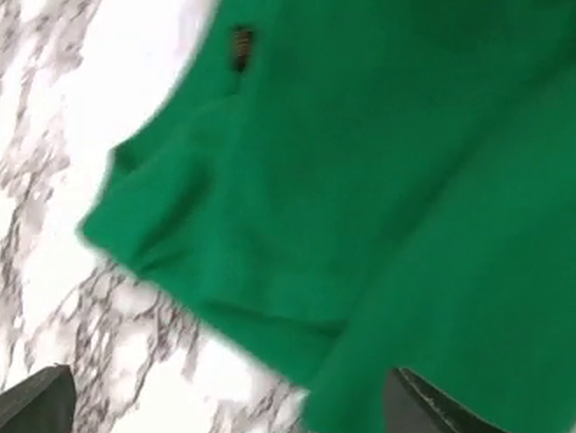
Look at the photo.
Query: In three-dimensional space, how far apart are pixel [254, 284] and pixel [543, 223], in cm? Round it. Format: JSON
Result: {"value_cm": 11}
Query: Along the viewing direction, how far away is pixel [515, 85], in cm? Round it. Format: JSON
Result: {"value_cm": 23}
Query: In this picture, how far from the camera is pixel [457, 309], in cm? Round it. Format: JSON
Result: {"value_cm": 19}
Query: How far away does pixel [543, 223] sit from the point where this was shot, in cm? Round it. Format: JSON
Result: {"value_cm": 18}
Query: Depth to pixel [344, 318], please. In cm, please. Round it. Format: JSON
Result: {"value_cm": 24}
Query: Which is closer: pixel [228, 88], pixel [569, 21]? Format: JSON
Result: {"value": "pixel [569, 21]"}
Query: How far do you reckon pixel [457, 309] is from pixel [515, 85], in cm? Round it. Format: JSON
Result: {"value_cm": 9}
